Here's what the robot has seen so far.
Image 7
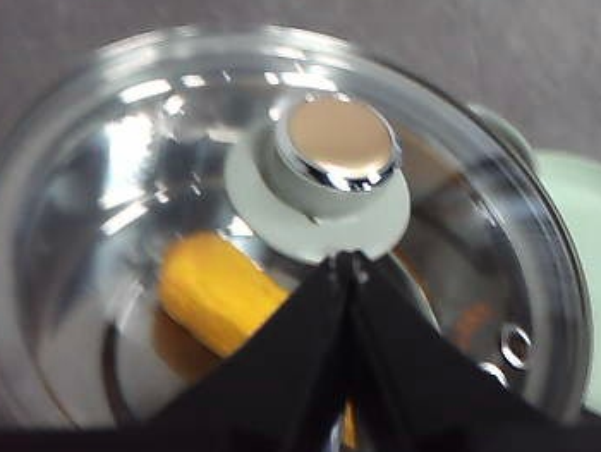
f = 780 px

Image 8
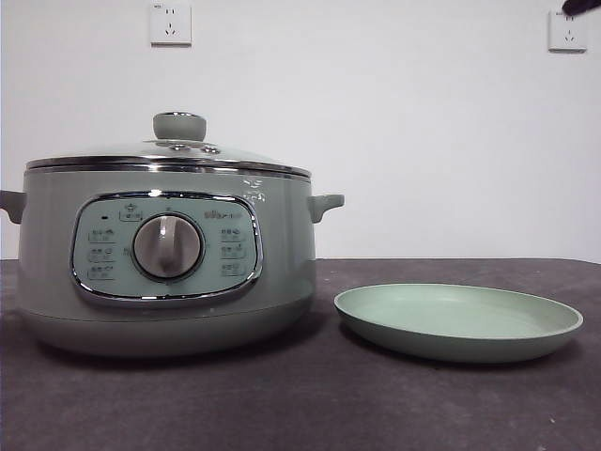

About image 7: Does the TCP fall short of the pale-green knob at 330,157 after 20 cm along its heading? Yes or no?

no

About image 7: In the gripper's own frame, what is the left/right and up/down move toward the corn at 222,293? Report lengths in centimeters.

left: 4.8 cm / down: 9.9 cm

